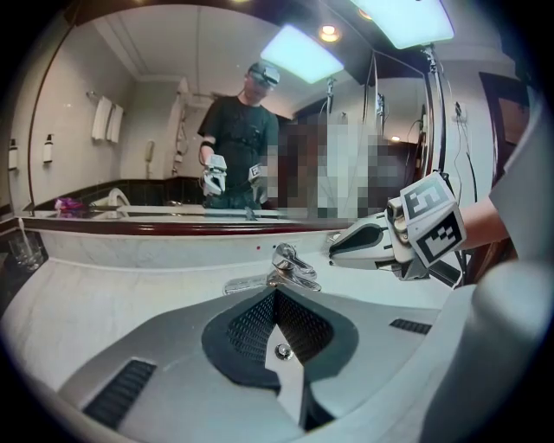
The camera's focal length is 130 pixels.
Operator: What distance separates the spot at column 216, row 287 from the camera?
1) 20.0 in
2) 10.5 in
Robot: 2
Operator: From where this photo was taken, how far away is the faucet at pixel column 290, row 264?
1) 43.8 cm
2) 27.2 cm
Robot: 2
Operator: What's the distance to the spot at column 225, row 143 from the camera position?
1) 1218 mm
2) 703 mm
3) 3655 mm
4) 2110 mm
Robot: 2
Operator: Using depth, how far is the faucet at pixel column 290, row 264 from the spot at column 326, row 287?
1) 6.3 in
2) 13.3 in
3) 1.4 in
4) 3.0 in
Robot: 1
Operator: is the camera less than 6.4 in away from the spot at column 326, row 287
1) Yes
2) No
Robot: 2
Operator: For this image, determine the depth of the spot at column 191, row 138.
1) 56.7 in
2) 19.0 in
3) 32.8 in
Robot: 1
